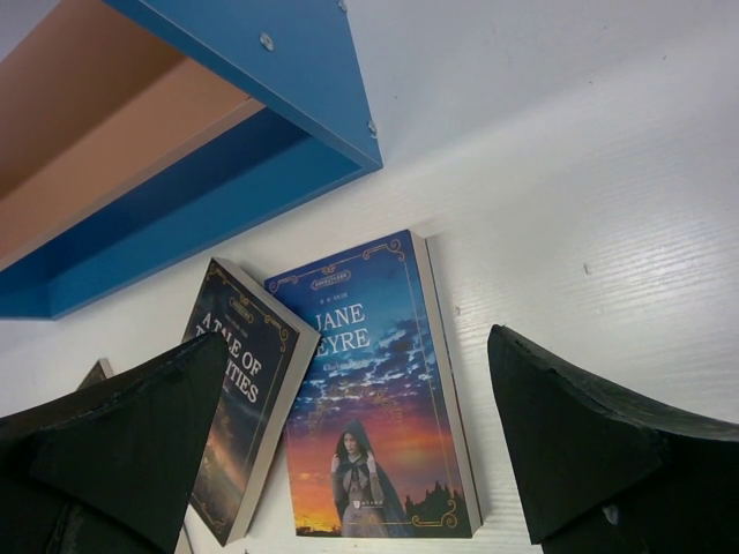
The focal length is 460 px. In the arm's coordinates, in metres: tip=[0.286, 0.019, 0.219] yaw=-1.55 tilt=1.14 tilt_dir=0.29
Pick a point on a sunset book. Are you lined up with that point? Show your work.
Sunset book: at (378, 461)
Spot straight below the gripper: (503, 353)
Offset right in the picture ~ -0.084 m
Offset up in the picture ~ -0.071 m
Picture right, in the arm's axes = (cos(yaw), sin(yaw)) = (cos(-1.55), sin(-1.55)) = (0.021, -1.000)
Picture up, in the arm's axes = (-sin(yaw), cos(yaw)) = (1.000, 0.021)
Move = offset right * picture right + offset up * picture up = -0.084 * (0.021, -1.000) + (-0.071) * (1.000, 0.021) = (-0.073, 0.083) m
Goal = tip + move = (0.286, 0.019) + (-0.073, 0.083) = (0.213, 0.102) m
Length of the move = sqrt((-0.073)**2 + 0.083**2) = 0.111 m
Lined up (within 0.02 m)? 0.111 >= 0.02, so no
